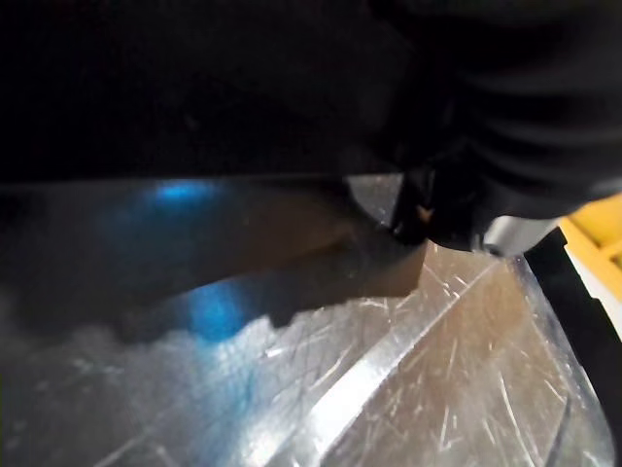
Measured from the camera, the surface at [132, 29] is fifty millimetres away.
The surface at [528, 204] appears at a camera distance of sixty-five millimetres.
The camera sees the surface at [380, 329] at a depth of eighty millimetres.
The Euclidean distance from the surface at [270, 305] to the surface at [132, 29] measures fifty-seven millimetres.
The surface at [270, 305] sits sixty-six millimetres from the camera.
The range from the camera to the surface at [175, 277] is fifty-seven millimetres.
